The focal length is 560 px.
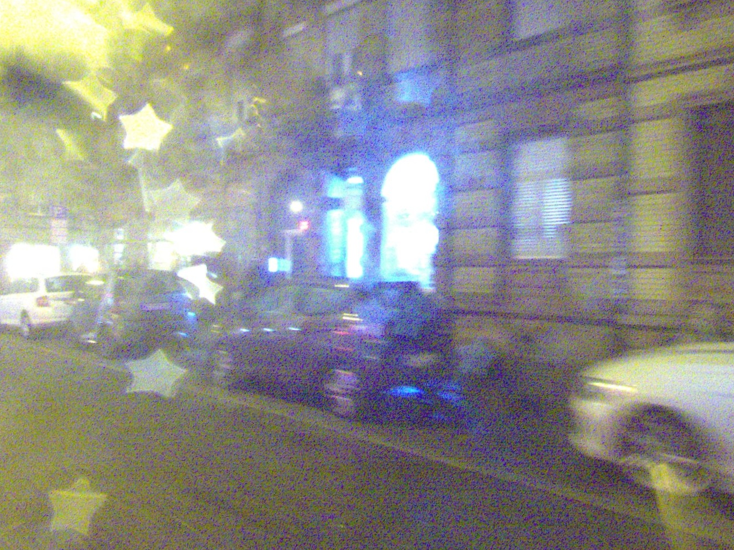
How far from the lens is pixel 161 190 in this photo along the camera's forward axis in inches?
733

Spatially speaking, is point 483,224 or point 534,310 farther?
point 483,224

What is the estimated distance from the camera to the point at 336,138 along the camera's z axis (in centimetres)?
1127

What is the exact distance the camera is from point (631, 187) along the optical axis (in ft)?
26.4

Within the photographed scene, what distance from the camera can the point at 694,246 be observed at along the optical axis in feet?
24.9

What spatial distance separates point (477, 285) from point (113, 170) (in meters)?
16.1

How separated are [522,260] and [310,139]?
5876 mm

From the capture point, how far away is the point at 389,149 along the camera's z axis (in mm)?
11388

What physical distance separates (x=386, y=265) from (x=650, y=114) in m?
5.98

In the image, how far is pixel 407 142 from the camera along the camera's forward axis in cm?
1105

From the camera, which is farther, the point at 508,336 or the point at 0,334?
the point at 0,334

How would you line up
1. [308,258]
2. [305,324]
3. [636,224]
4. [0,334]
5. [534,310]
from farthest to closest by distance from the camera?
1. [0,334]
2. [308,258]
3. [534,310]
4. [636,224]
5. [305,324]

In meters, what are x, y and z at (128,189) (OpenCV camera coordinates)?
(-8.28, -2.91, 19.89)

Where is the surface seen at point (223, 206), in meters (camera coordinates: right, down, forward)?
(-4.05, -1.90, 16.04)

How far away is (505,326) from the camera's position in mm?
9550

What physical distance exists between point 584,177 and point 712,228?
199 cm

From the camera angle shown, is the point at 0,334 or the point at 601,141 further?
the point at 0,334

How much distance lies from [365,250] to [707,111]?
6726 millimetres

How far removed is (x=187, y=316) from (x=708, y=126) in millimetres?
9275

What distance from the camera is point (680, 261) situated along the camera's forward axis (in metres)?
7.63

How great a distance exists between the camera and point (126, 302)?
10.1 metres

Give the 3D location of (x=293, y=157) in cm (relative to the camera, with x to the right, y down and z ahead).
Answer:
(-167, -262, 1272)

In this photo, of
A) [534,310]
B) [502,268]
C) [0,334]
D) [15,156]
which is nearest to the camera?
[534,310]
